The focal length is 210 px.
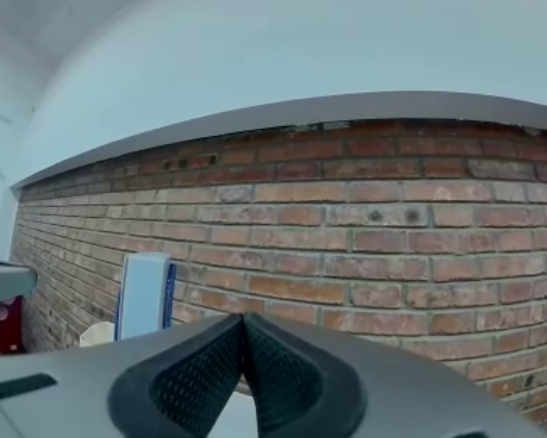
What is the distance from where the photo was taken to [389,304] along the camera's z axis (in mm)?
422

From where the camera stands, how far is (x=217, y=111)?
1.523ft

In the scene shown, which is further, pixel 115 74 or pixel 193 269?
pixel 115 74

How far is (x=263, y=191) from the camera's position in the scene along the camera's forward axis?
0.548 m

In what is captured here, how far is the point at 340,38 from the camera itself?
41.0cm

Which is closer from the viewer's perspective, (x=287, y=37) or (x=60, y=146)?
(x=287, y=37)

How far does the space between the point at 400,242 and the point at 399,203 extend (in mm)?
88

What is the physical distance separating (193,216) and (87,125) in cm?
70.9

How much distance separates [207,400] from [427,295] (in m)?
0.498

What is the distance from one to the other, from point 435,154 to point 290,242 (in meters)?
0.418

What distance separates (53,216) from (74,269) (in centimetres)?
50.0

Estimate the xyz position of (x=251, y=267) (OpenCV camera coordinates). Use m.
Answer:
(-0.054, 0.122, 0.516)

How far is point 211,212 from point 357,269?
40.0cm

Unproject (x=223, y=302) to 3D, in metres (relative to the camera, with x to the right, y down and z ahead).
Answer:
(-0.126, 0.218, 0.515)

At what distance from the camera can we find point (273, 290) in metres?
0.491

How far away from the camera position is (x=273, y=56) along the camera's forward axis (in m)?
0.448

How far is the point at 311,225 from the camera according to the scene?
50.1cm

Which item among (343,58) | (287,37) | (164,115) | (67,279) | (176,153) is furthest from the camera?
(67,279)

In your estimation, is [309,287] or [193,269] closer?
[309,287]

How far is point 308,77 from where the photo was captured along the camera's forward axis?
0.413 m

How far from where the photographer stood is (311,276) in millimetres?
477

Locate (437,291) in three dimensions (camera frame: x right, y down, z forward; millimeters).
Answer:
(359, 157, 399)

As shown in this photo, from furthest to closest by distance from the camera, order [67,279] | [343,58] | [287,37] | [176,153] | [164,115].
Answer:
[67,279] → [176,153] → [164,115] → [287,37] → [343,58]
